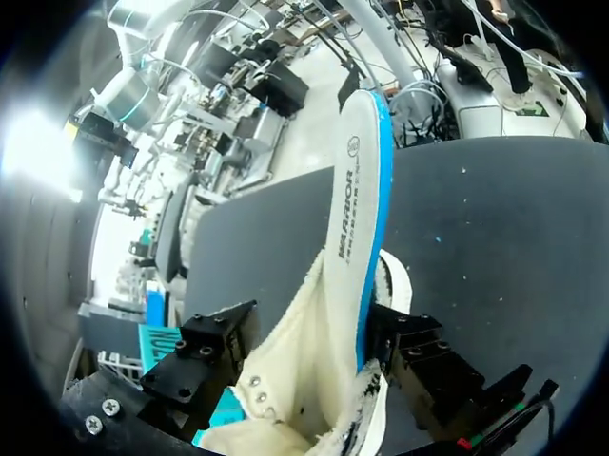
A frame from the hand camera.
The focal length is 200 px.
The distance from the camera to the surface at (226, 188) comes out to 2341 millimeters.
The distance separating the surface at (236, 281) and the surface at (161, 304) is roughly 1165 millimeters.
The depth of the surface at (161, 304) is 1005 millimeters.
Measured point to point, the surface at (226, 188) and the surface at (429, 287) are 2559 millimeters apart.
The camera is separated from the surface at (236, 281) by 326 millimeters.
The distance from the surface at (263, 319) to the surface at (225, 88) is 2289 millimeters.
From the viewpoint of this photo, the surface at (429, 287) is 136 millimeters away.
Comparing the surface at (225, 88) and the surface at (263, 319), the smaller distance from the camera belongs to the surface at (263, 319).
